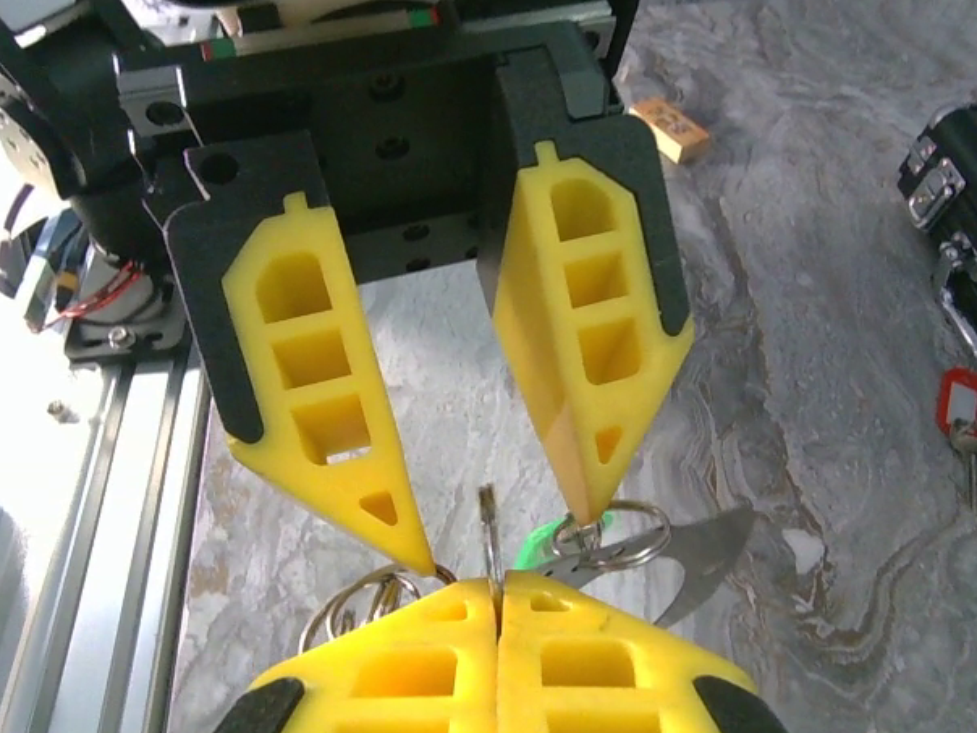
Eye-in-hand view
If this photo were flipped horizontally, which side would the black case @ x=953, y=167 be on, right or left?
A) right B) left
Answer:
B
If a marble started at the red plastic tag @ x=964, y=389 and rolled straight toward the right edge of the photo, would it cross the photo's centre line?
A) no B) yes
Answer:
A
